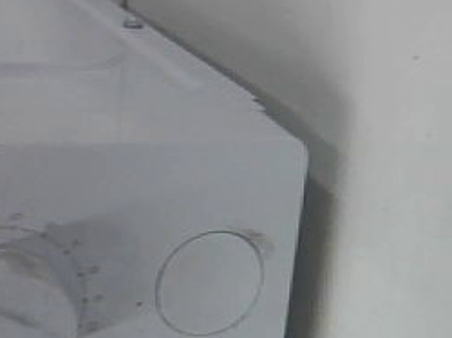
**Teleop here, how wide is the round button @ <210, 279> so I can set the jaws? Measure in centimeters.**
The round button @ <210, 279>: about 3.4 centimeters.

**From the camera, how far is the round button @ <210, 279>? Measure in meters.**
Close to 0.273 meters.

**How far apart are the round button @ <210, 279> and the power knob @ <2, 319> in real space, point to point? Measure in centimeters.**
Roughly 6.4 centimeters in a straight line.

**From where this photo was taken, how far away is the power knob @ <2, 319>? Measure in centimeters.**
Approximately 23.2 centimeters.

